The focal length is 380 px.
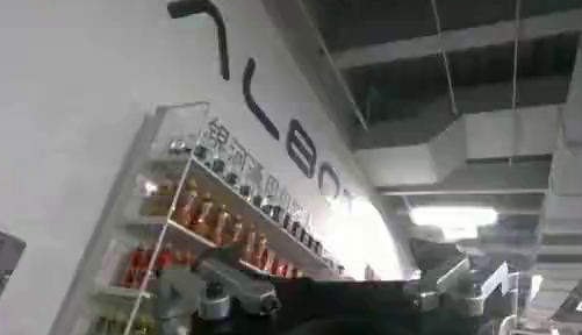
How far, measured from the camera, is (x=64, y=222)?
2.365 feet

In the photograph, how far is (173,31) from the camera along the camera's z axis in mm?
1024

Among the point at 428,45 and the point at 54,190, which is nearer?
the point at 54,190

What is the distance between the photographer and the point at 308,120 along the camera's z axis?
1.661 metres

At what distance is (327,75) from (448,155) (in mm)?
767

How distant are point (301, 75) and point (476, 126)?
96.8 cm

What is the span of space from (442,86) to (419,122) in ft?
0.827

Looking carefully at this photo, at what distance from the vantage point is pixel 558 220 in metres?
2.058

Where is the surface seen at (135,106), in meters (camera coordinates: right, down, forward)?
(-0.368, -0.145, 0.889)

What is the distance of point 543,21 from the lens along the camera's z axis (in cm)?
136.2

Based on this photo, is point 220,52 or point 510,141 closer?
point 220,52

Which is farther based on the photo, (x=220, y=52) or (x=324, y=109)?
(x=324, y=109)

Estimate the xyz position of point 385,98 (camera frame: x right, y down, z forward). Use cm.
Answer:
(54.3, -39.8, 214.3)

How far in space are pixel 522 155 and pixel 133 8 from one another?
201.2cm

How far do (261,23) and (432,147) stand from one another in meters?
1.012

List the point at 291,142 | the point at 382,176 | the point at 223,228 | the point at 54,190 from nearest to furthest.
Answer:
the point at 54,190
the point at 223,228
the point at 291,142
the point at 382,176

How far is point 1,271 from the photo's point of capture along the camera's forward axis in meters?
0.625

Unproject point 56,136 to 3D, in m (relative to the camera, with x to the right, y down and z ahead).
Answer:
(-0.450, -0.059, 0.723)

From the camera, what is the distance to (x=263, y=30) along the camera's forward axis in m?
1.429

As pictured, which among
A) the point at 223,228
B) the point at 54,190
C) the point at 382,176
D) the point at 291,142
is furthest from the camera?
the point at 382,176

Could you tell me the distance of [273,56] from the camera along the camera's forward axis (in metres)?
1.476

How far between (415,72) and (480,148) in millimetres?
558

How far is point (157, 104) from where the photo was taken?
3.107ft
